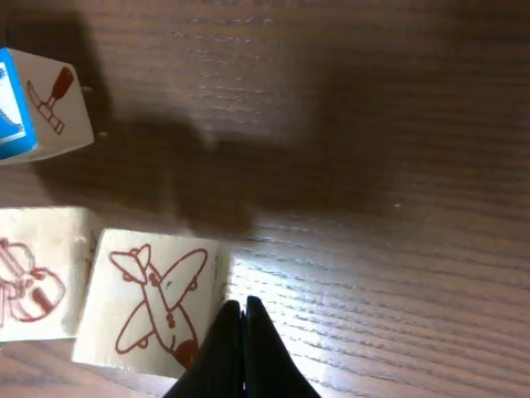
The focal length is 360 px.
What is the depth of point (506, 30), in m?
0.100
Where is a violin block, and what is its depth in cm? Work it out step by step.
Position in the image: (27, 247)
Opposite edges: (19, 208), (22, 339)
Size in pixels = sqrt((22 - 19)^2 + (339 - 208)^2) = 131 px
Actual size: about 3.0 cm
Depth = focal length * actual size / size in pixels = 360 * 3.0 / 131 = 8.2 cm
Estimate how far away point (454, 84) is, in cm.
10.5
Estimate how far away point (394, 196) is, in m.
0.114
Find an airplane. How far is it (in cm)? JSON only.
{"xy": [159, 318], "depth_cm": 8.1}
